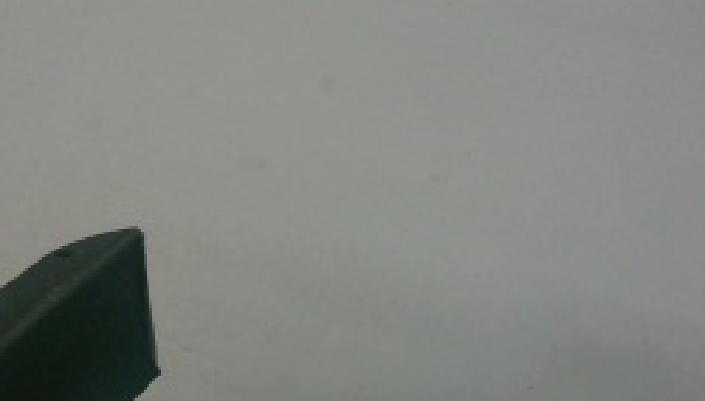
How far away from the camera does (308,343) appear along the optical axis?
154 millimetres

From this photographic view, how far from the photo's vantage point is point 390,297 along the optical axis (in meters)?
0.160

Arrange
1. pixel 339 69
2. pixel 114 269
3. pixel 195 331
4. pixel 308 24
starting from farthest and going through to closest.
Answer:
pixel 308 24 → pixel 339 69 → pixel 195 331 → pixel 114 269

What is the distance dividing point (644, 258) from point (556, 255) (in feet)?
0.077

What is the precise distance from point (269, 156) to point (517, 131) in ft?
0.263

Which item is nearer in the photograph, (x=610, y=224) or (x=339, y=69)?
(x=610, y=224)

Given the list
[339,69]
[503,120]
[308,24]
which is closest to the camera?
[503,120]

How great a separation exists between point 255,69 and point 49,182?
79mm

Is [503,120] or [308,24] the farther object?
[308,24]

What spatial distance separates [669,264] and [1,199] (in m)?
0.198

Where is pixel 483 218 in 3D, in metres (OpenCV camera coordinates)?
(0.038, 0.005, 0.174)

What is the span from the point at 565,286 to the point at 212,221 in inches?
3.97

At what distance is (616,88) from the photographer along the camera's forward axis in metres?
0.205

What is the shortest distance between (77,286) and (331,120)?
14.1cm

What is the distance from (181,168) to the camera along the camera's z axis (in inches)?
7.79

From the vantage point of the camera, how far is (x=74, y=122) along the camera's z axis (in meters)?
0.217

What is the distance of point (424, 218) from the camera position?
0.578 ft

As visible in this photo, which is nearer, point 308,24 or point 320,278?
point 320,278

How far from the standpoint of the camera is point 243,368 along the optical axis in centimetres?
15.1

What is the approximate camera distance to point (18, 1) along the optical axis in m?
0.276

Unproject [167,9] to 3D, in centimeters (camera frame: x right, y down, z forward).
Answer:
(-7.6, -7.9, 26.0)

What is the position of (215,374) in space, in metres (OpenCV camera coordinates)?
(-0.033, 0.042, 0.150)

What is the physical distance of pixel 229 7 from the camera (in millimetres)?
258
